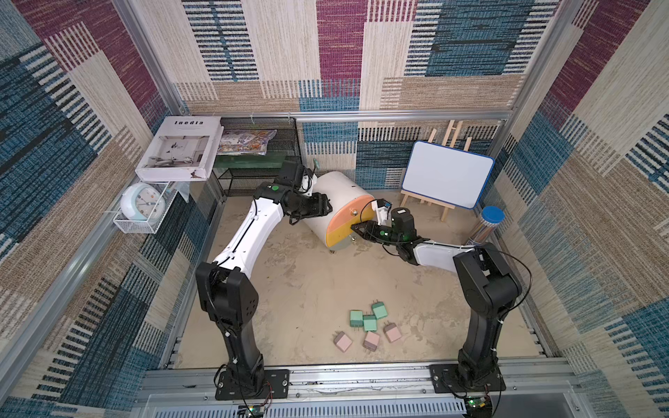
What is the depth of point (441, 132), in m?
1.044
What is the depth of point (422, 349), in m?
0.811
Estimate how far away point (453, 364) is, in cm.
77.2
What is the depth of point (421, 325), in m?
0.854
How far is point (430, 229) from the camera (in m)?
1.117
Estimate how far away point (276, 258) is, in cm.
101.5
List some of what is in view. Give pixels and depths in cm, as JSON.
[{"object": "green plug cube one", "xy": [378, 309], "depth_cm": 87.2}, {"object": "green plug cube two", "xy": [356, 319], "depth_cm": 84.4}, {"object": "green plug cube three", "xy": [370, 321], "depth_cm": 84.6}, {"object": "colourful snack bag", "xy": [231, 142], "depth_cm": 85.7}, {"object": "white magazine book", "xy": [184, 148], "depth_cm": 76.4}, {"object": "aluminium base rail", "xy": [406, 392], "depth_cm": 74.4}]
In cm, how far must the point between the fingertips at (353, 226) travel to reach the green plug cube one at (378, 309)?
28.9
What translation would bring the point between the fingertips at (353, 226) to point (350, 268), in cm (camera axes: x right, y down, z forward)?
-0.7, 15.7, 5.3
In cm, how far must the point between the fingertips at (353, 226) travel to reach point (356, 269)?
17.2
